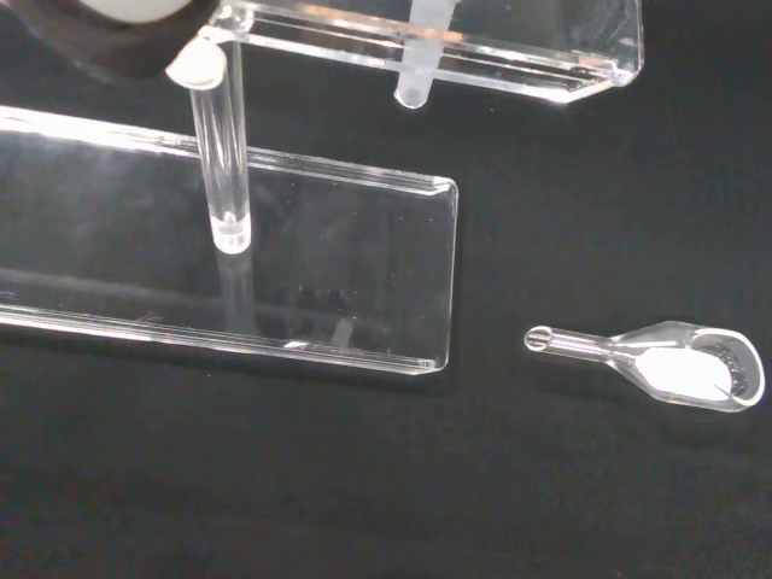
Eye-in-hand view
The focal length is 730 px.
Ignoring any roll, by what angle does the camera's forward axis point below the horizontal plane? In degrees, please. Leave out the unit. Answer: 66
